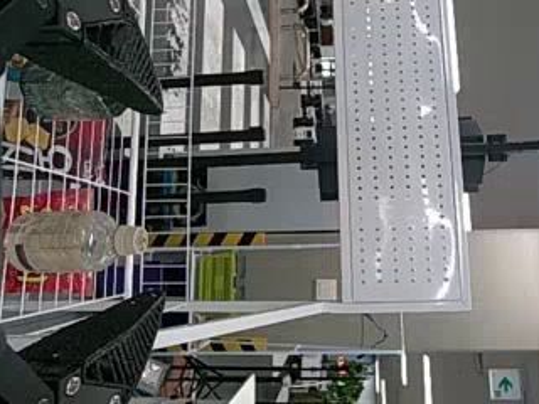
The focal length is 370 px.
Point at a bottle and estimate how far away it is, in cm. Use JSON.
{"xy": [56, 241], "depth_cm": 35.6}
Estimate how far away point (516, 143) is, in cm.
144.7
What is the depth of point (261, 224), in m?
2.281
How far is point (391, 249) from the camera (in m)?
0.556
